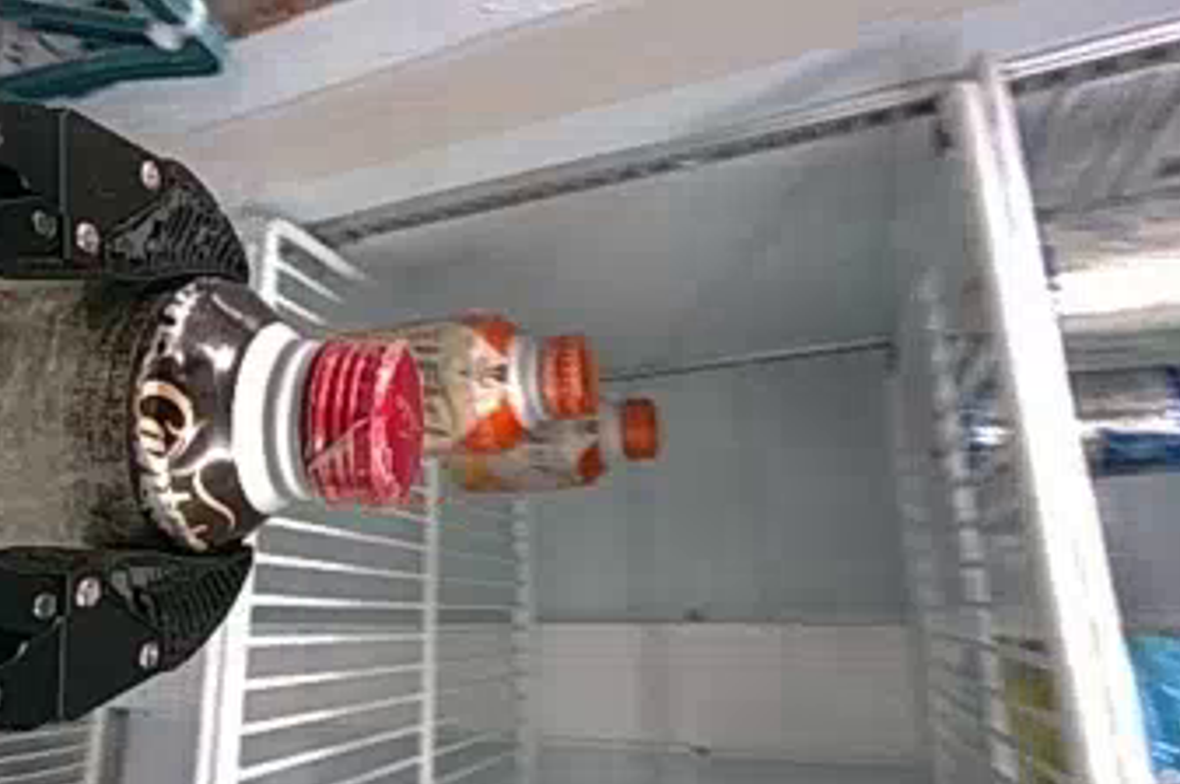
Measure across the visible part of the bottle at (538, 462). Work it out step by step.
Actual size ≈ 12.8 cm
Edge pixels: (458, 487), (656, 427)
Size in the image = √((656 − 458)² + (487 − 427)²) = 207 px
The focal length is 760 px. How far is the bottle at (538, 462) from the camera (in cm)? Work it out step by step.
Distance = focal length × actual size / size in the image = 760 × 12.8 / 207 = 47.0 cm
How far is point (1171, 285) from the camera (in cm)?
23.4
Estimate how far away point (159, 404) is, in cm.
13.9
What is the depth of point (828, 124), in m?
0.293
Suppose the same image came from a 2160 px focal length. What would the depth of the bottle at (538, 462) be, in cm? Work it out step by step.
Distance = focal length × actual size / size in the image = 2160 × 12.8 / 207 = 133.6 cm
